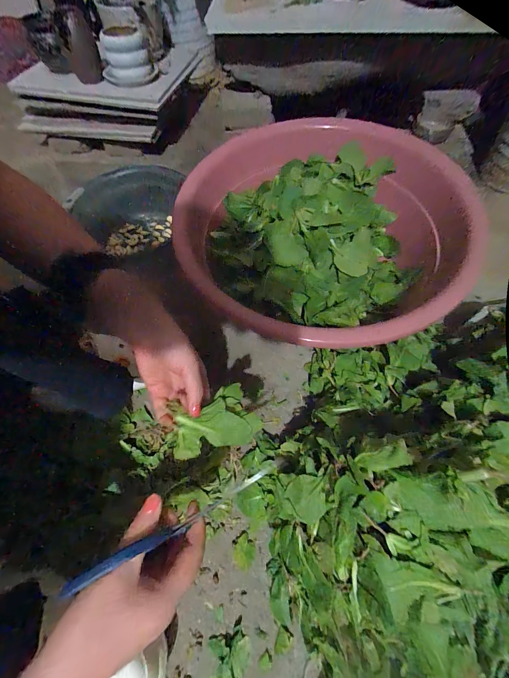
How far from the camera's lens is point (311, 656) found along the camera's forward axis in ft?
1.050

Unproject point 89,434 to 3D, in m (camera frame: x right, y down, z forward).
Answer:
(-0.262, 0.151, 0.422)

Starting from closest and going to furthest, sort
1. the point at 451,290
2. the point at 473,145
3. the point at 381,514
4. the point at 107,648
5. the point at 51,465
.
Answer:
the point at 107,648 → the point at 381,514 → the point at 451,290 → the point at 51,465 → the point at 473,145

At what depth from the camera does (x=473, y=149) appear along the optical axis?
60.8 cm

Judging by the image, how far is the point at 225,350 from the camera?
1.632 ft

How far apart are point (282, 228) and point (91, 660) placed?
1.467 feet

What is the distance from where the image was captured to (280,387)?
470 millimetres

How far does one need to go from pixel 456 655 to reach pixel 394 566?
122 mm

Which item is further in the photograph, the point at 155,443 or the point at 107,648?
the point at 155,443

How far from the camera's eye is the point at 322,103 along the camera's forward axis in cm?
64.7

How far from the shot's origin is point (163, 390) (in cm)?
31.0

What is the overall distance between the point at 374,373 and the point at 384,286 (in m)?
0.188

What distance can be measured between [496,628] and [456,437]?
173mm

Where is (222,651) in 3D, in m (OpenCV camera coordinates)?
(-0.039, 0.382, 0.326)

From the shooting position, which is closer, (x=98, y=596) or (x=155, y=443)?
(x=98, y=596)

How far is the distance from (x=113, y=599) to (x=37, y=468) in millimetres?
285

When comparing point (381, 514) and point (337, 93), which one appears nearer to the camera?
point (381, 514)

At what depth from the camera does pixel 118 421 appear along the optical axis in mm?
441

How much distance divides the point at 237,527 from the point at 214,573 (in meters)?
0.060

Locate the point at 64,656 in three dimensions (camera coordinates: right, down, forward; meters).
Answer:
(-0.121, 0.202, 0.169)

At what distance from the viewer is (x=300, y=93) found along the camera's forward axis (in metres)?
0.619

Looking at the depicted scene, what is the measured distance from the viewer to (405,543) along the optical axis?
244 millimetres

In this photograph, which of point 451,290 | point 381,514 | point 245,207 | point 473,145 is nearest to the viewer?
point 381,514
